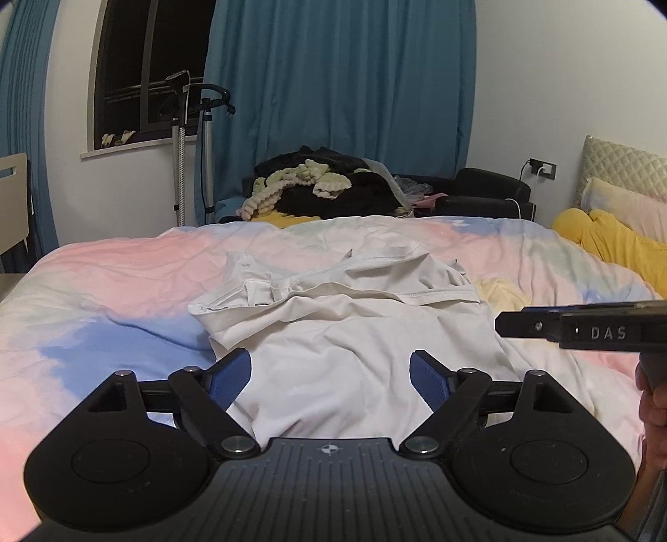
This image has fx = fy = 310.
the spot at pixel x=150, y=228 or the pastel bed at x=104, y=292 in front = pastel bed at x=104, y=292
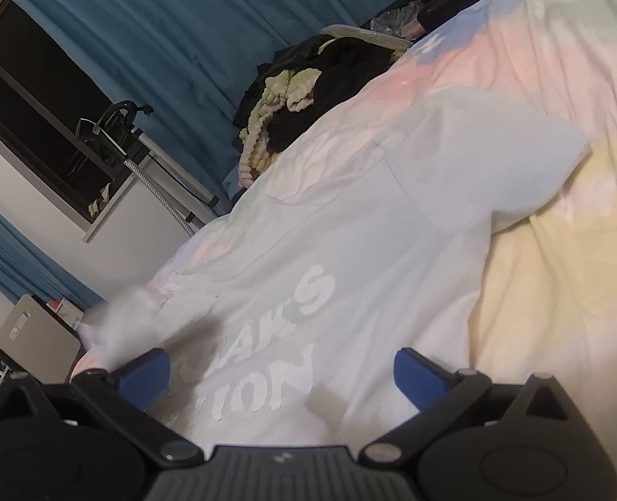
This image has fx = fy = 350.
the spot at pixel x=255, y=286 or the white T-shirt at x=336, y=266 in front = white T-shirt at x=336, y=266
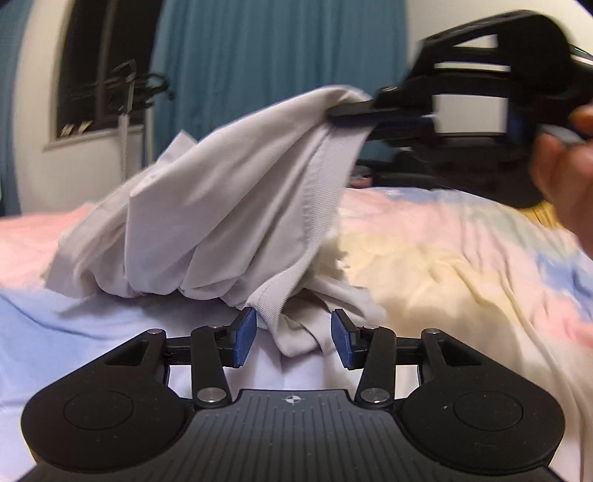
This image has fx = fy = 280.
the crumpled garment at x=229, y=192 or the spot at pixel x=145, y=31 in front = crumpled garment at x=229, y=192
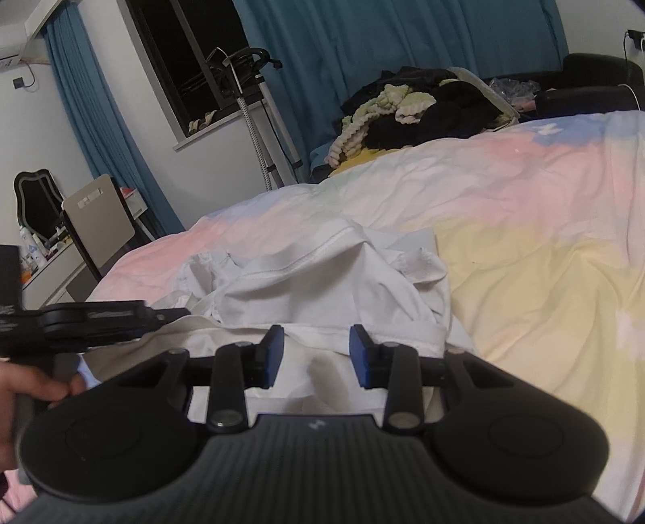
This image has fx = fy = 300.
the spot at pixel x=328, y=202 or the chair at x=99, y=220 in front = spot at pixel x=328, y=202
